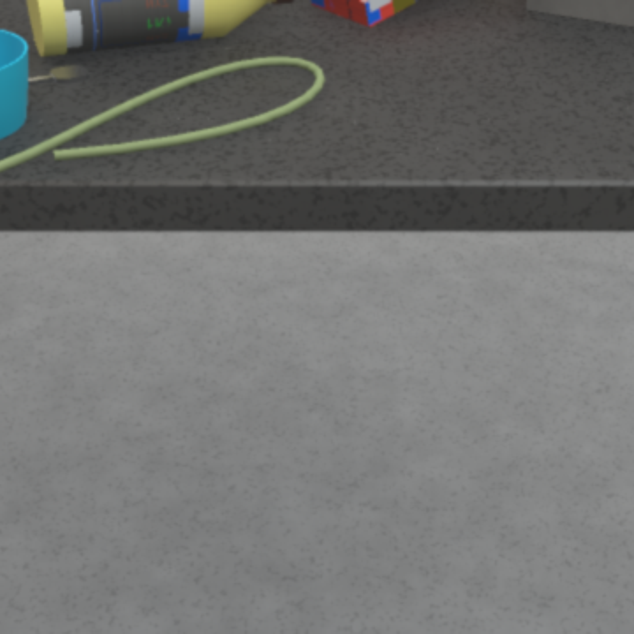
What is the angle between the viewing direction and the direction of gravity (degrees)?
58
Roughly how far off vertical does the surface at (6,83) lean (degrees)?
7
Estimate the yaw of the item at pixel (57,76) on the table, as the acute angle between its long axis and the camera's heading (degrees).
61
